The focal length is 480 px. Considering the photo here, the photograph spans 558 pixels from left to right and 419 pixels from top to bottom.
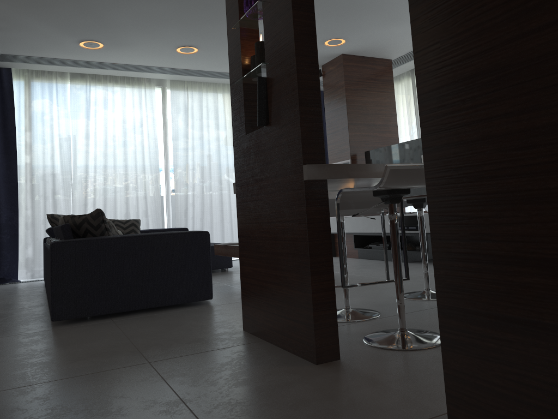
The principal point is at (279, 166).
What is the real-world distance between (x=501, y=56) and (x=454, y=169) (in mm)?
291

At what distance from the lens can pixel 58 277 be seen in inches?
114

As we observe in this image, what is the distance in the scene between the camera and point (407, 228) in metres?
4.97

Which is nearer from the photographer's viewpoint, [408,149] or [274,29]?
[274,29]

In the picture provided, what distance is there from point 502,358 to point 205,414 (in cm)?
85

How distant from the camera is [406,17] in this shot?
16.5 feet

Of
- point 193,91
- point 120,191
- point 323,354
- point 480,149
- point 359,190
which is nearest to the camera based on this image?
point 480,149

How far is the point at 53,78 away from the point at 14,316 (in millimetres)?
3697

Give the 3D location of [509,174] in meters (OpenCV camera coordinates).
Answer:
(0.51, 0.02, 1.07)

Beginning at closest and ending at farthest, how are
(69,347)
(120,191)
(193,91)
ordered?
(69,347) < (120,191) < (193,91)

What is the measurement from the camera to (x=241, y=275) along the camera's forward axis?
2.47 meters

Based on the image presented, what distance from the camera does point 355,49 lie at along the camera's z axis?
594 cm

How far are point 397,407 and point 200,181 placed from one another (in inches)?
220

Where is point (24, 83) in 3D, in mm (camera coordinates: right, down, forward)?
(-3177, -1038, 6003)

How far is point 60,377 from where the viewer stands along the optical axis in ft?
6.11

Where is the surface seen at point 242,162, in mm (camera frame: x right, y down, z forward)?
(-187, -19, 2450)

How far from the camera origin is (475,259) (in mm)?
1155

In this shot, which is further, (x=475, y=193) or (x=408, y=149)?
(x=408, y=149)

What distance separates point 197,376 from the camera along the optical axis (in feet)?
5.83

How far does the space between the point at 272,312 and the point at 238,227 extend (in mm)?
515

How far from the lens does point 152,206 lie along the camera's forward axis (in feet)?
21.4

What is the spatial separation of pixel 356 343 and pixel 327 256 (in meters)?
0.47

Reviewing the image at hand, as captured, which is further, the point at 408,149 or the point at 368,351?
the point at 408,149
